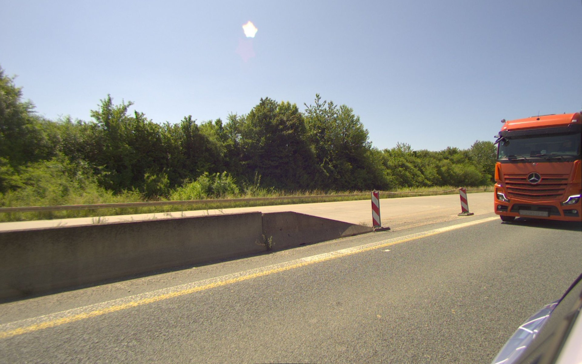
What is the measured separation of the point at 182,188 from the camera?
26216 mm

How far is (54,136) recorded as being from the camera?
2561 cm

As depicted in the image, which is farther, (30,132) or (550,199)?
(30,132)

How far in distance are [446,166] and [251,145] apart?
45.6m

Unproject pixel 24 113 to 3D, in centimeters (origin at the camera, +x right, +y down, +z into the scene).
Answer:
(-2072, -491, 2371)

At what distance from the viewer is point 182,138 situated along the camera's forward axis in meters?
32.1

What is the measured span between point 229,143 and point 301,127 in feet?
36.7

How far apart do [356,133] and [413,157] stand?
2169 centimetres

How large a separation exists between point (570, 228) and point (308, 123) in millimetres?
39754

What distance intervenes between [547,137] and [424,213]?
567 centimetres

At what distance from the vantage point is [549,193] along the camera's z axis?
995cm

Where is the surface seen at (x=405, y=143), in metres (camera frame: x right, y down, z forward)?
(29.21, -8.35, 74.50)

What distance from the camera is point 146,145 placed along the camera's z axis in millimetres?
28663

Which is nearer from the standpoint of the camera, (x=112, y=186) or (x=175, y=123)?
(x=112, y=186)

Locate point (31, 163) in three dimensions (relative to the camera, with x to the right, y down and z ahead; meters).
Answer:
(-19.45, -1.09, 22.85)

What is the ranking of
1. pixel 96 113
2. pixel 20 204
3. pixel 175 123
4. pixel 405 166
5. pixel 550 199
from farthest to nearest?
pixel 405 166, pixel 175 123, pixel 96 113, pixel 20 204, pixel 550 199

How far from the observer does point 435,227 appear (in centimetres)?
968

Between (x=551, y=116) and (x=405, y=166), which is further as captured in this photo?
(x=405, y=166)

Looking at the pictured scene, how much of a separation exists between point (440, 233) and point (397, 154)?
173 ft

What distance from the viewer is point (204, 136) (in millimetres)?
32469

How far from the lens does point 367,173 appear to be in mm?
46926

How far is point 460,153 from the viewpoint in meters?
72.7

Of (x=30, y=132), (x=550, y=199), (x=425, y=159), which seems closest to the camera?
(x=550, y=199)
